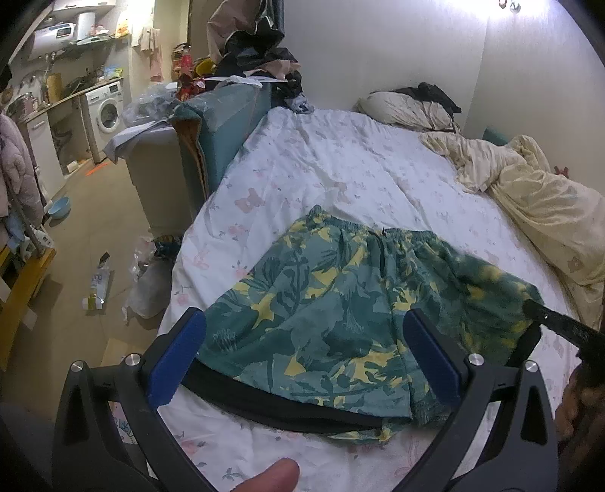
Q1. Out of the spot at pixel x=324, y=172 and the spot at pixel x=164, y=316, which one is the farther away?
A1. The more distant is the spot at pixel x=324, y=172.

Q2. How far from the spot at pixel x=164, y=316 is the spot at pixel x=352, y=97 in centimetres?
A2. roughly 158.8 centimeters

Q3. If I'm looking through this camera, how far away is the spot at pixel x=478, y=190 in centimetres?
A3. 70.8 centimeters, roughly.

